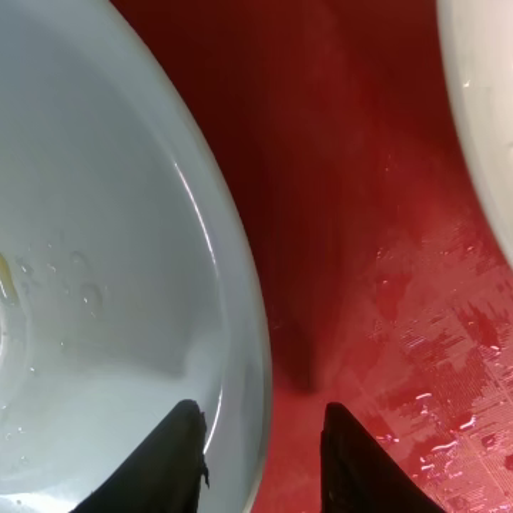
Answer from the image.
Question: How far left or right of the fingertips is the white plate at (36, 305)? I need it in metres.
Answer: Close to 0.055 m left.

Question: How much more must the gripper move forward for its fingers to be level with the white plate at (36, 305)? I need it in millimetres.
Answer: 26 mm from the fingertips.

